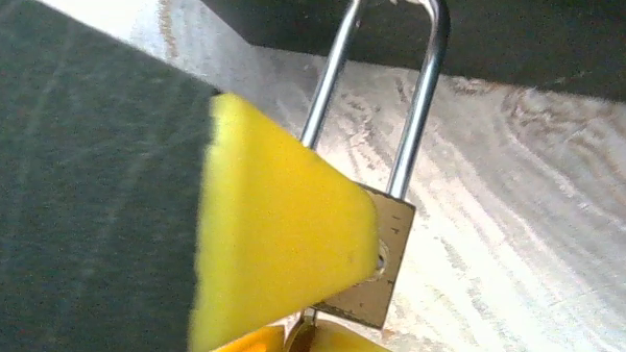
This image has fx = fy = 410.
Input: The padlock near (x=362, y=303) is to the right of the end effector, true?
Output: yes
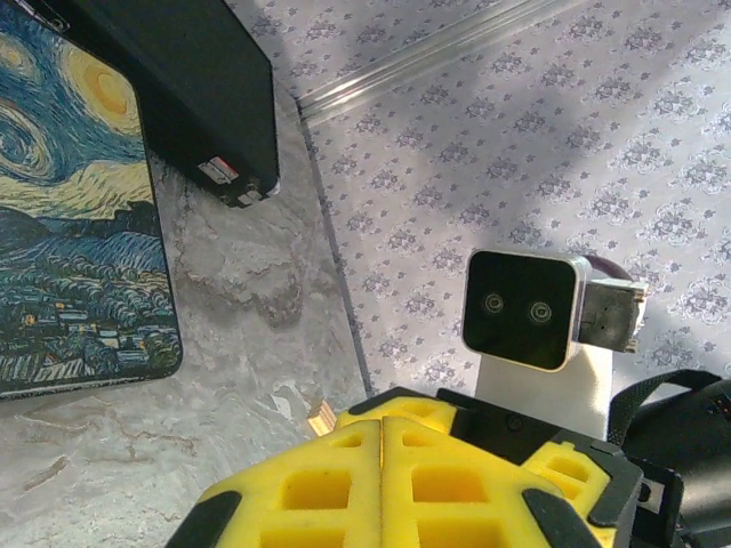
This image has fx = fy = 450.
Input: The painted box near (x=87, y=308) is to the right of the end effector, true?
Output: no
